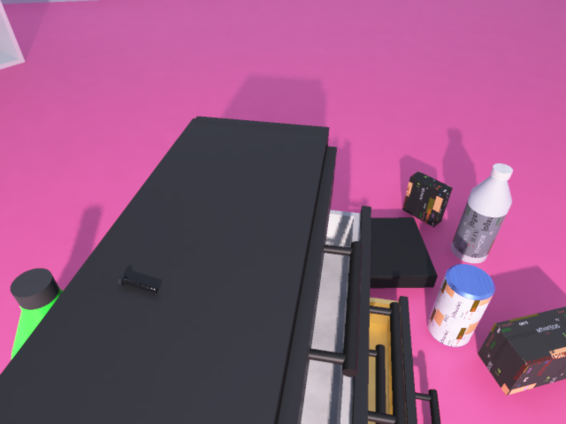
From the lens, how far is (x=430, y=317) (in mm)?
638

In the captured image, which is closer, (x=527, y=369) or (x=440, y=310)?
(x=527, y=369)

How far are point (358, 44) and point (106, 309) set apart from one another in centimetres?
171.1

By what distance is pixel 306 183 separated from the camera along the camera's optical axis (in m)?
0.39

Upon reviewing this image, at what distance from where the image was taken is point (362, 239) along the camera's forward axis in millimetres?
462

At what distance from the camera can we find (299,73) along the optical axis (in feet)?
4.85

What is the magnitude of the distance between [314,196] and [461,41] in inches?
68.78

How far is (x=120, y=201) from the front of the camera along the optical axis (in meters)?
0.90

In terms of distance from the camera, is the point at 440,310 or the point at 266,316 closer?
the point at 266,316

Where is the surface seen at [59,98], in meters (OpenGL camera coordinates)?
(-0.721, 0.367, -1.313)

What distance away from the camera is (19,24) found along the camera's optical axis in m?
1.96

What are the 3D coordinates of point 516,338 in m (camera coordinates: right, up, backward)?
(0.313, -0.170, -0.546)

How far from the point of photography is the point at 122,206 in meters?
0.89

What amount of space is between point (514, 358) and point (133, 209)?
1.680 ft

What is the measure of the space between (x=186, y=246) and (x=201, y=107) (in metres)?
1.02

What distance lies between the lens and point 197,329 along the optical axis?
0.26 m

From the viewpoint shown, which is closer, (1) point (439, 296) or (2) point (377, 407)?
(2) point (377, 407)
